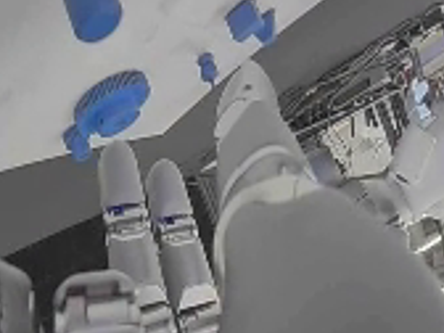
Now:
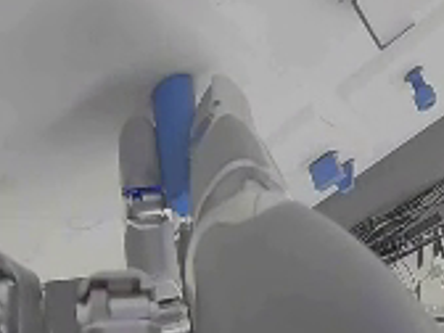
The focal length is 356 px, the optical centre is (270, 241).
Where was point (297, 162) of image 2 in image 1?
[212, 11]
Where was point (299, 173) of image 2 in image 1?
[216, 23]
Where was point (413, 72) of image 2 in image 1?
out of view
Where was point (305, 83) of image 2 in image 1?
out of view
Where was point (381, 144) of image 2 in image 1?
out of view
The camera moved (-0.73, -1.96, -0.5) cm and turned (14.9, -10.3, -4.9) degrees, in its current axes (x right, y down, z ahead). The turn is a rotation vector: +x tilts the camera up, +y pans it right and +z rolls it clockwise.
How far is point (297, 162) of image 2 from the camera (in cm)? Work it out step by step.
In image 1: (212, 11)
Lens distortion: too large to triangulate
Depth by eye ≈ 25.3 cm
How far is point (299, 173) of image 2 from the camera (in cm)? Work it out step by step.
In image 1: (216, 23)
Lens distortion: too large to triangulate
Depth by eye ≈ 27.1 cm
